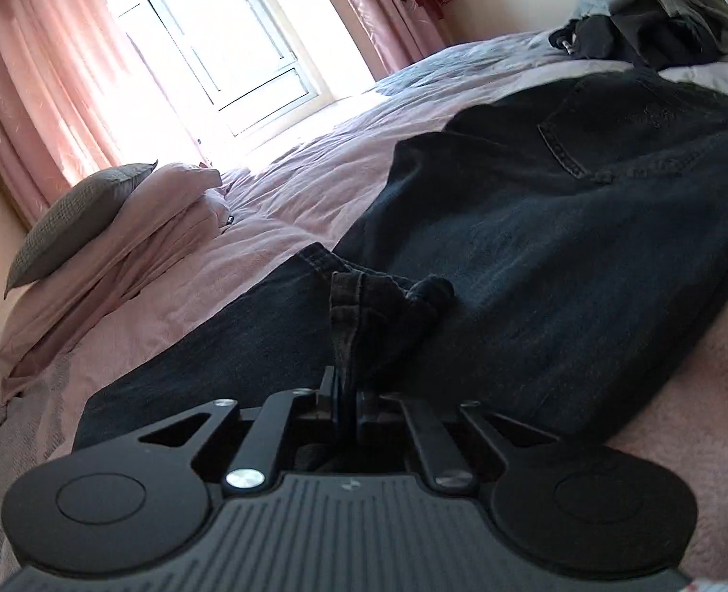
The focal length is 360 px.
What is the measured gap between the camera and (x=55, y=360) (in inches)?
22.41

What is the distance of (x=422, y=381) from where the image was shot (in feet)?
0.50

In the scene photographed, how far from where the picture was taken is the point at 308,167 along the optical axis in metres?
0.70

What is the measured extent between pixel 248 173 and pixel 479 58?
83.7 centimetres

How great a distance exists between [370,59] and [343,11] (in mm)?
371

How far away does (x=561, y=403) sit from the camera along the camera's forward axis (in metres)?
0.11

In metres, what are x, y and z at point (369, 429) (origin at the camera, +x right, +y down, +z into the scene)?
(0.002, 0.037, 0.096)

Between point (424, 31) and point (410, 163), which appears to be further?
point (424, 31)

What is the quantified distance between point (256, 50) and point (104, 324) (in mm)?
2486

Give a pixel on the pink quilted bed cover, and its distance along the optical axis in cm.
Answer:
(284, 192), 61.9 cm

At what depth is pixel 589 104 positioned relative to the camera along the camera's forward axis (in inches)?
9.39

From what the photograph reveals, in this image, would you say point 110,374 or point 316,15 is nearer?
point 110,374

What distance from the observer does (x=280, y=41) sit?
219.7 centimetres

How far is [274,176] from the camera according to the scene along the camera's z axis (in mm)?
775

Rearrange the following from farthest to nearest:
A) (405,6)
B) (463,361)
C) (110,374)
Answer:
(405,6)
(110,374)
(463,361)

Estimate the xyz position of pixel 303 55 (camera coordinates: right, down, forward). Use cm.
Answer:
(-45.1, -183.5, 226.8)

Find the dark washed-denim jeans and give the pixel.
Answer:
(552, 254)

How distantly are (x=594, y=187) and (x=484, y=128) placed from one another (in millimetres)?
119

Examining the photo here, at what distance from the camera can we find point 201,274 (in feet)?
1.63
